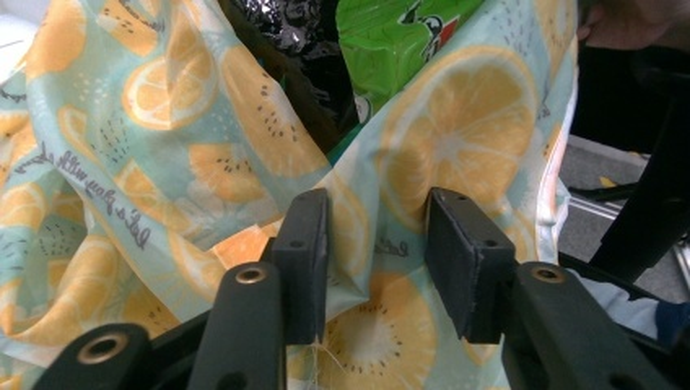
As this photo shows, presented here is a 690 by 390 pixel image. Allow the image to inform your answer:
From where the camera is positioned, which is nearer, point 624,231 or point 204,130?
point 204,130

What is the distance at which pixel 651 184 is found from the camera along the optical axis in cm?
38.6

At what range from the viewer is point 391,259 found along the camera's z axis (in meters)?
0.100

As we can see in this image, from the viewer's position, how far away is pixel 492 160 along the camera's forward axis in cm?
9.8

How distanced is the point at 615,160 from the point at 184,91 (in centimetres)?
183.6

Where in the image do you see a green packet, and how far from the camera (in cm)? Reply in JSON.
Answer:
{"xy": [391, 33], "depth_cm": 8.9}

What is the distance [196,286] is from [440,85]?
0.271 ft

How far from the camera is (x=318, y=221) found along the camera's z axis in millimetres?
81

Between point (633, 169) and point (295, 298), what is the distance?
1849 millimetres

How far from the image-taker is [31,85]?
99 millimetres

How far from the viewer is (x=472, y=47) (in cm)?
8.5

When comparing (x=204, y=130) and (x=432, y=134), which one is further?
(x=204, y=130)

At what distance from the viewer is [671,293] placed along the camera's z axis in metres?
1.049

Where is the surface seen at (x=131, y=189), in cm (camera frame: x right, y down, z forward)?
(-6.4, -0.2, 10.5)

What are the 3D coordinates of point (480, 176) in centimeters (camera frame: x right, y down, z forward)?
(3.8, -0.5, 9.9)

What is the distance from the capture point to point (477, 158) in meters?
0.098

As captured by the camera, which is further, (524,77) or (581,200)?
(581,200)

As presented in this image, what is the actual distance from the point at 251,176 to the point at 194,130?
0.074 feet
